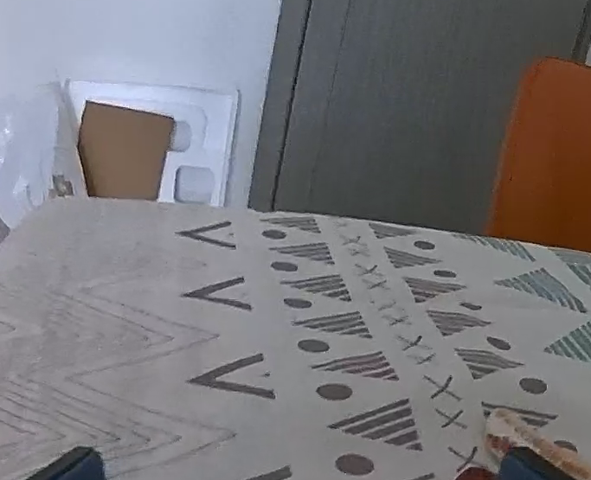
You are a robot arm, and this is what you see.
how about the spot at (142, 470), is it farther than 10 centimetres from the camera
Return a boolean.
True
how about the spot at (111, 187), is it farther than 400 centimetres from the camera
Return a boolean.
False
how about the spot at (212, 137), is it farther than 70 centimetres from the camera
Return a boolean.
True
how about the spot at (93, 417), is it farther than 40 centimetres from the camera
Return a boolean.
False
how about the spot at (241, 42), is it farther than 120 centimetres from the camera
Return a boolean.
True
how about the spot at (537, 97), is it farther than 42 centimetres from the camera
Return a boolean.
True
